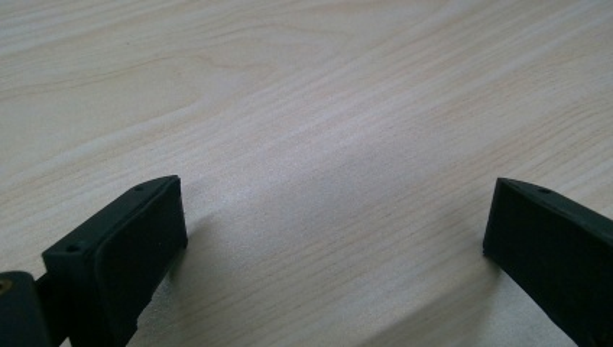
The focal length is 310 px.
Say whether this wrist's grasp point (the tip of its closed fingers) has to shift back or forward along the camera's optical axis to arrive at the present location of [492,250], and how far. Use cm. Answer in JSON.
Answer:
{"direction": "back", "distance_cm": 1.7}

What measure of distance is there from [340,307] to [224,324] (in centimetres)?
3.4

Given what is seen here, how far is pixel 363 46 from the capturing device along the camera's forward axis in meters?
0.137

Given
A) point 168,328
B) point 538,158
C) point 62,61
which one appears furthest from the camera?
point 62,61

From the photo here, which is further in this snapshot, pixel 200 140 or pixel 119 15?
pixel 119 15

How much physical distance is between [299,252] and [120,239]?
5.3cm

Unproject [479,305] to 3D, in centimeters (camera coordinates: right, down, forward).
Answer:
(5.2, 3.9, 9.3)

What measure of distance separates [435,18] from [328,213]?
108 mm

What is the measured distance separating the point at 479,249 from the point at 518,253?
2.9 centimetres

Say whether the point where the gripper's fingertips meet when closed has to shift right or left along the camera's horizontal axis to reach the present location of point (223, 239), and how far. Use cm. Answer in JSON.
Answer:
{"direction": "left", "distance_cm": 3.7}

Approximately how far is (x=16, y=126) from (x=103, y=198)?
0.051 meters

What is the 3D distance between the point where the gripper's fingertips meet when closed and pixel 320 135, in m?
0.023

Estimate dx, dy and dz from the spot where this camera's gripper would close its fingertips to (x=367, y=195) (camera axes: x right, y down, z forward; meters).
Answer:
(0.011, 0.000, -0.006)

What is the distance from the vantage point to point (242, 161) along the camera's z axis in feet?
0.373

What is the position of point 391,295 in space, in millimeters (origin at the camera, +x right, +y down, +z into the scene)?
(25, 37, 94)

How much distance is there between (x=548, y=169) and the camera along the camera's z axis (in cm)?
11.2

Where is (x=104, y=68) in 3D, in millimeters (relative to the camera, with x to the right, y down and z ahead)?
(-86, -45, 132)

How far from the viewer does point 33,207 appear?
10.6cm

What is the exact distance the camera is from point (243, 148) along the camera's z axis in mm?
116

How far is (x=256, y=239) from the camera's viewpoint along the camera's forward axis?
0.334 ft

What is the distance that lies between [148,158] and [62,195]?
0.100ft

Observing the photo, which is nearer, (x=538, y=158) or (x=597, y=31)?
(x=538, y=158)

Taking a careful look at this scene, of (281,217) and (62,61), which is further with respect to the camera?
(62,61)

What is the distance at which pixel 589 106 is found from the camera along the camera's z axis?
12.3cm

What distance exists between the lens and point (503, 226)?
77 mm

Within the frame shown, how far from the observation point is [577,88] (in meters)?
0.127

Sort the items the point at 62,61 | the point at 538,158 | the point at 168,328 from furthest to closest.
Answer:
the point at 62,61
the point at 538,158
the point at 168,328
